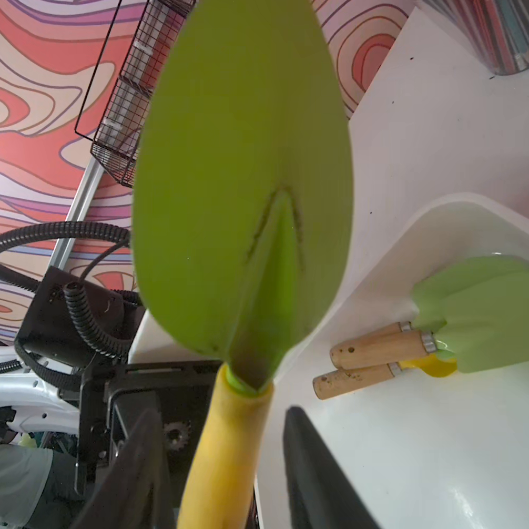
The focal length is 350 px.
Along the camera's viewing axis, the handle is 9.5 cm out.
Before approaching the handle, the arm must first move 0.0 cm to the right and 0.6 cm down.
